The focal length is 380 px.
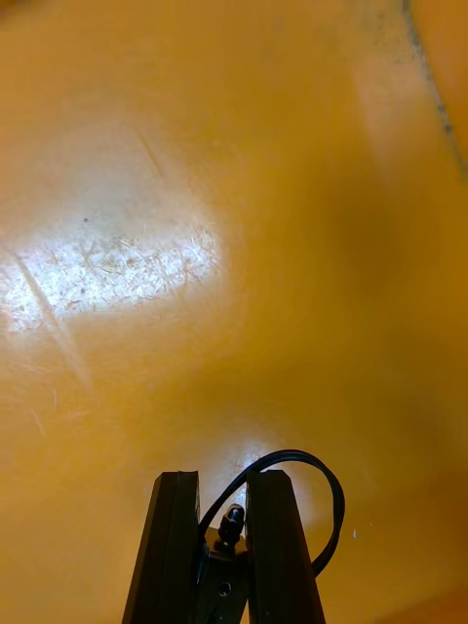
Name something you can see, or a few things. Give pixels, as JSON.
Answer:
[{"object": "black cable", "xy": [337, 498]}]

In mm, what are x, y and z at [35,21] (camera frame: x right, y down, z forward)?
(-61, -91, 123)

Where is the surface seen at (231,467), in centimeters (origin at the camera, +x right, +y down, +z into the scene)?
(0.3, 6.4, 14.9)

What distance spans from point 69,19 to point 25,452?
15.5 centimetres

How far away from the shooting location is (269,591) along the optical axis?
0.223 feet

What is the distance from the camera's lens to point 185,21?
123 mm

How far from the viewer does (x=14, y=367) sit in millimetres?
142

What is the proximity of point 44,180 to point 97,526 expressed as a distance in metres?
0.135

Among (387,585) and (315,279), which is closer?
(315,279)

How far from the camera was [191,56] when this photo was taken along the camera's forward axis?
0.124m

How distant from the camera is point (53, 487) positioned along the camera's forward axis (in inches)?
5.93

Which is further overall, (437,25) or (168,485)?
(437,25)

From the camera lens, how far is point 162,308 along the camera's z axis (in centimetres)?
13.9

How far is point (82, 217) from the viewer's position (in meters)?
0.133

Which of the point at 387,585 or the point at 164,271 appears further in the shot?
the point at 387,585

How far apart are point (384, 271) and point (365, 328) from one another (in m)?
0.021

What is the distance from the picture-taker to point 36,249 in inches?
5.31

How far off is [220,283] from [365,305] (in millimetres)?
53
